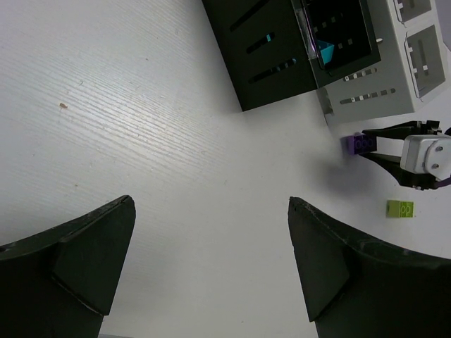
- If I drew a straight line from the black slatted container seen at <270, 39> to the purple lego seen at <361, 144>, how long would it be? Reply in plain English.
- Measured in 3D, the distance from the black slatted container seen at <270, 39> to the purple lego seen at <361, 144> is 26.8 cm.
